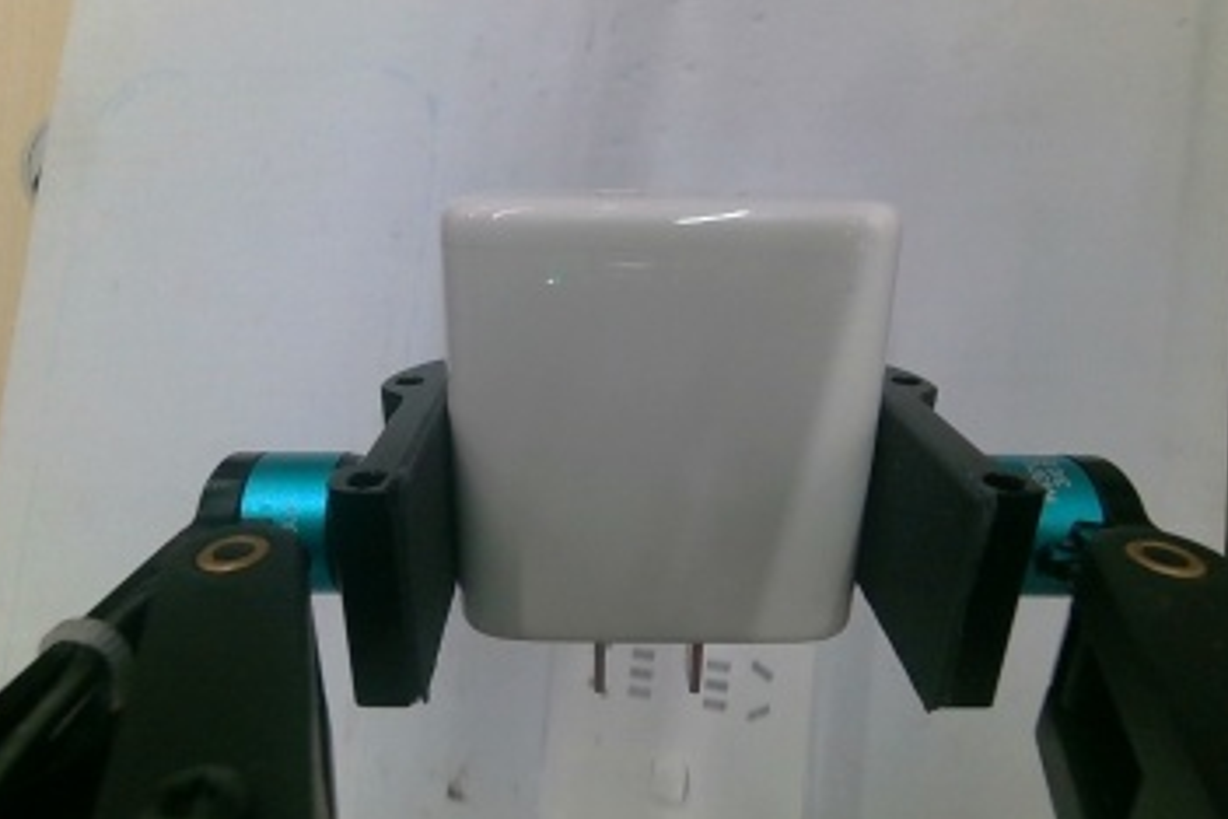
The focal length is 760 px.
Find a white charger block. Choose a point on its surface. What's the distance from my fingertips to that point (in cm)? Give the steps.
Where the fingertips would meet: pixel (645, 460), depth ~ 11.4 cm
White charger block: pixel (669, 323), depth ~ 8.3 cm
Forward = object depth - fingertip depth = 8.3 - 11.4 = -3.1 cm
Right of the fingertips ~ 0.0 cm
Down from the fingertips ~ -1.7 cm
Straight-line distance = sqrt(forward**2 + right**2 + down**2) = sqrt((-3.1)**2 + 0.0**2 + (-1.7)**2) = 3.5 cm
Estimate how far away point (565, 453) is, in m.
0.09
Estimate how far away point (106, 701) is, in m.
0.07
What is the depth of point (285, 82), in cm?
35.3
